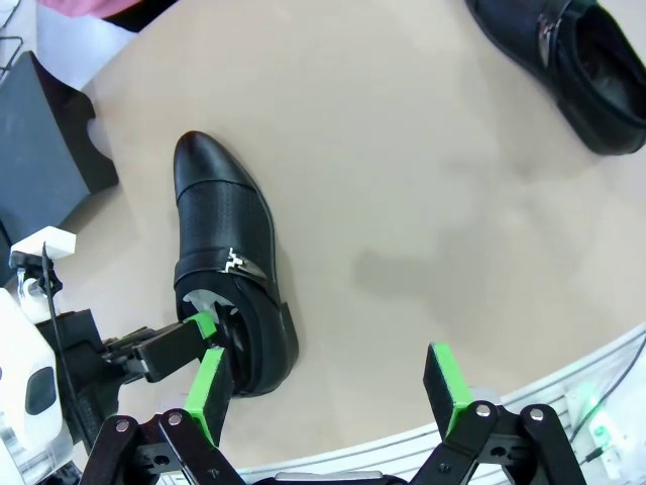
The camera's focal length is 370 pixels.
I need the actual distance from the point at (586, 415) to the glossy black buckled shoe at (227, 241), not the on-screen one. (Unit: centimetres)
It's about 54.2 centimetres.

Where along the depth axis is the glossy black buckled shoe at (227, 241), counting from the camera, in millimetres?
The glossy black buckled shoe at (227, 241) sits about 317 millimetres away.

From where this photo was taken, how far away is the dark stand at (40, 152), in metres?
Somewhere near 0.361 metres.

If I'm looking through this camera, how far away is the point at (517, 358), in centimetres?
That's 32.1 centimetres.

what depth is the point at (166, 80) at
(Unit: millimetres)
Its depth is about 394 millimetres.

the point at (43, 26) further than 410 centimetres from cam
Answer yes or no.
No

